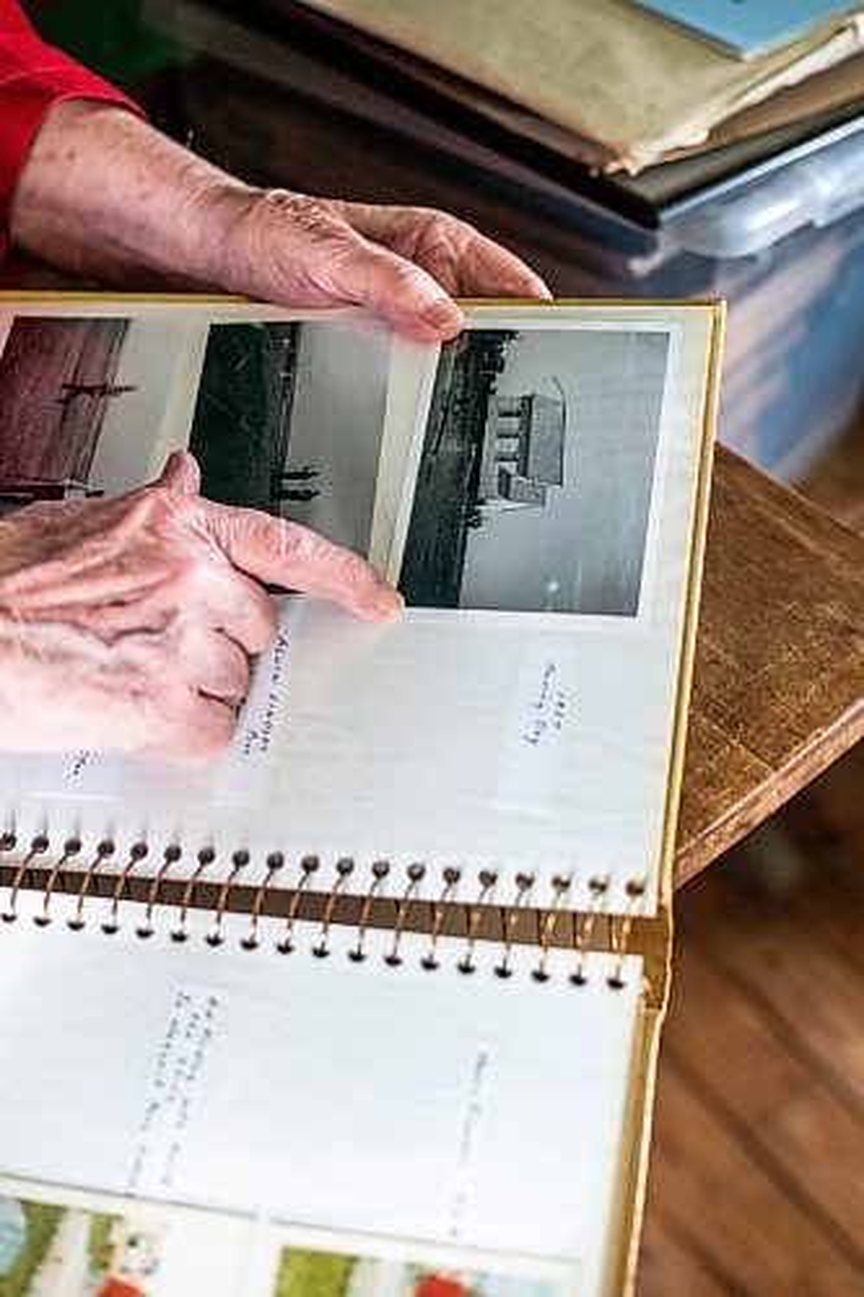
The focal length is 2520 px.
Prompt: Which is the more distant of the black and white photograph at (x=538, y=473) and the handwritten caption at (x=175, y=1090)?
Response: the black and white photograph

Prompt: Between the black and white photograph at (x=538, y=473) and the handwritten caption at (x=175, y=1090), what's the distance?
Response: 25.3 cm

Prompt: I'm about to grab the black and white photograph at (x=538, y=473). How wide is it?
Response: 8.3 cm

